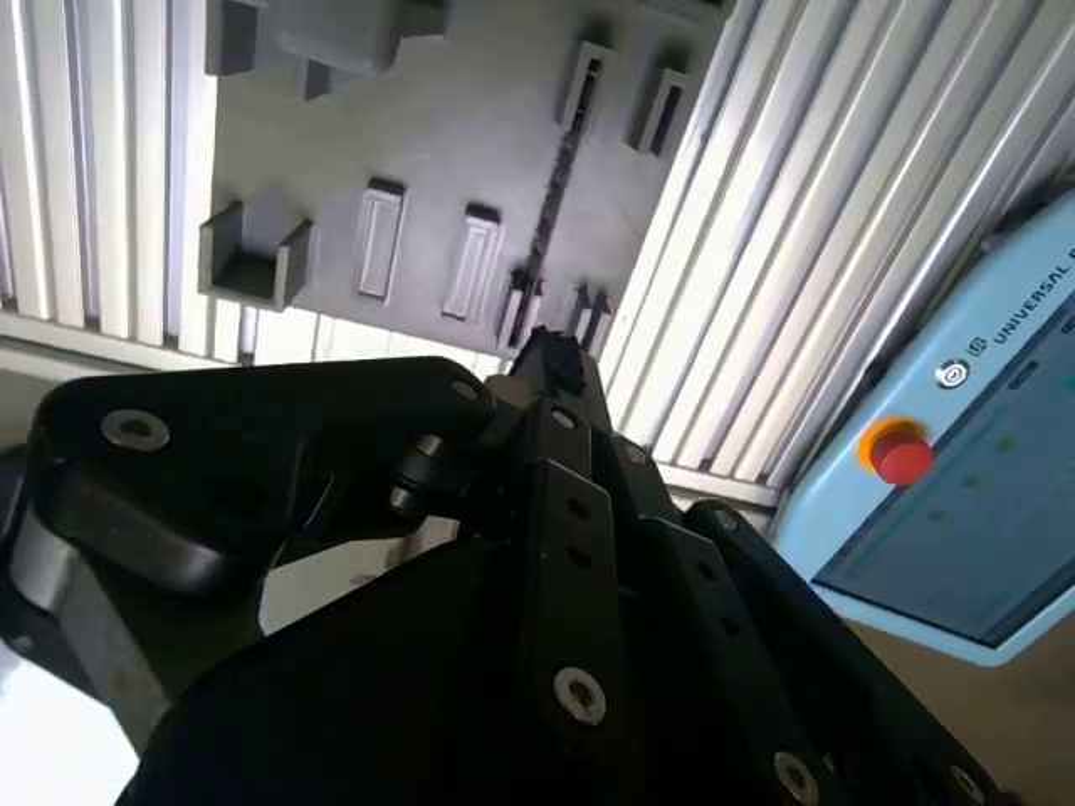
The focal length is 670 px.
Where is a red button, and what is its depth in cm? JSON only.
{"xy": [901, 457], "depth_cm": 35.1}
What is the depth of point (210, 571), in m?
0.07
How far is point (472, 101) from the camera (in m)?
0.29
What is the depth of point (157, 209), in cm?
32.2
